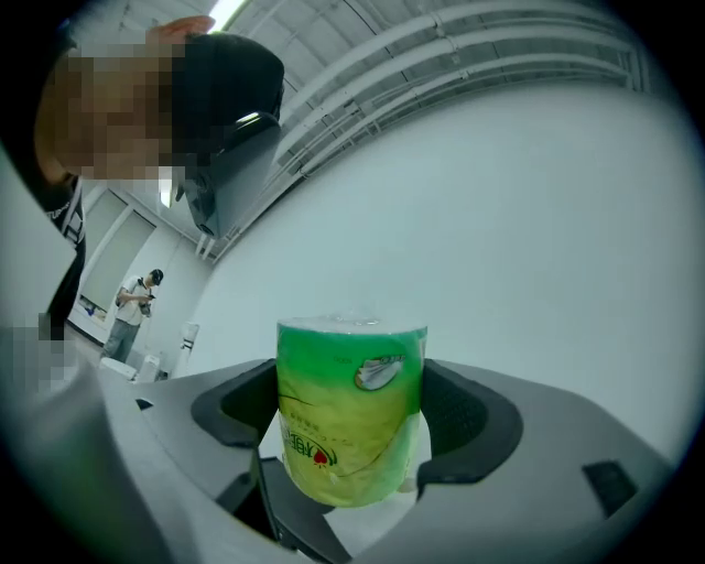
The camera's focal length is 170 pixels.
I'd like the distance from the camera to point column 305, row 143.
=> Its depth is about 106.3 cm.
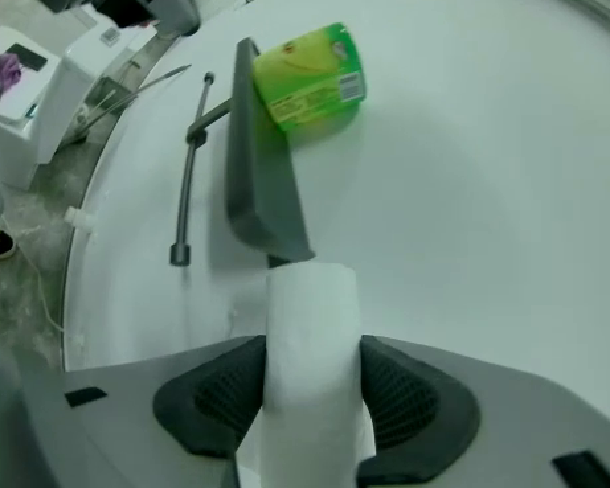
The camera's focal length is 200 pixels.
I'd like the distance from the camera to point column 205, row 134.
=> Its depth is about 18.4 cm.
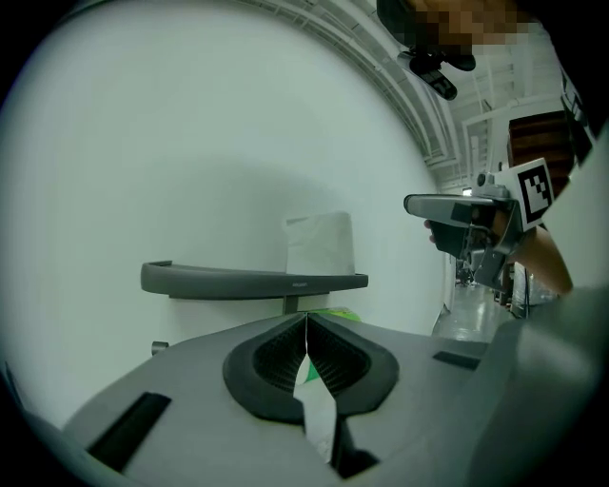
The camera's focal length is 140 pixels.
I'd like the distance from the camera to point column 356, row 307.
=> Its depth is about 34.8 cm.
